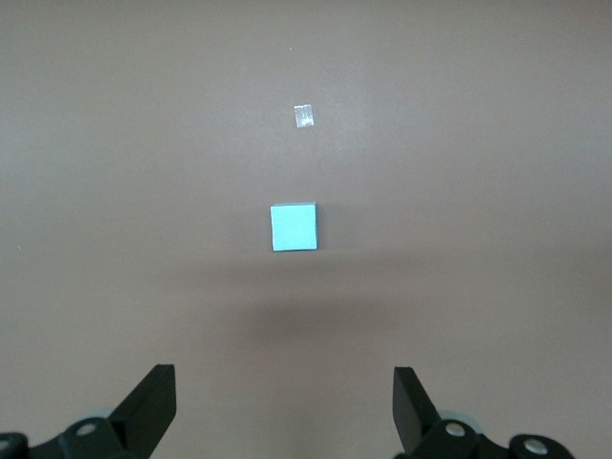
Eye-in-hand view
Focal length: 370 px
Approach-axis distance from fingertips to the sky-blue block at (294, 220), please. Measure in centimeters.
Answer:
33.1 cm along the approach axis.
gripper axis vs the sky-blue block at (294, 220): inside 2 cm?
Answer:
nope
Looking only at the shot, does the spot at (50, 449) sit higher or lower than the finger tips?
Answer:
The spot at (50, 449) is lower in the shot.
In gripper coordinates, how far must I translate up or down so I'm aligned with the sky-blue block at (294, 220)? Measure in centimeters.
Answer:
Move 5.1 cm up.
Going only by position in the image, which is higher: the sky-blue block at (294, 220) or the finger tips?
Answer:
The sky-blue block at (294, 220) is higher in the image.
